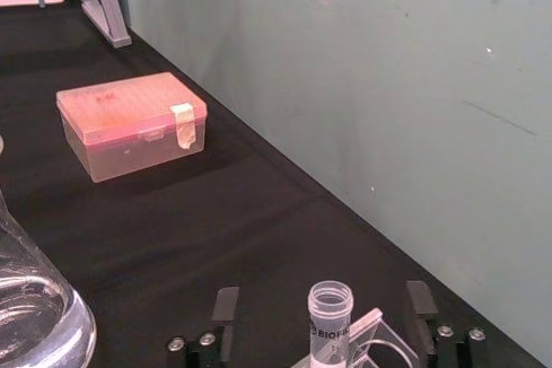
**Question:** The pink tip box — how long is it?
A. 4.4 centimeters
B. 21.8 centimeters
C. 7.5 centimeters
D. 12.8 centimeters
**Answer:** D.

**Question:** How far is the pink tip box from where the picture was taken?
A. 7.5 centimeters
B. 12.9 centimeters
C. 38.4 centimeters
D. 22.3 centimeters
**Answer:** C.

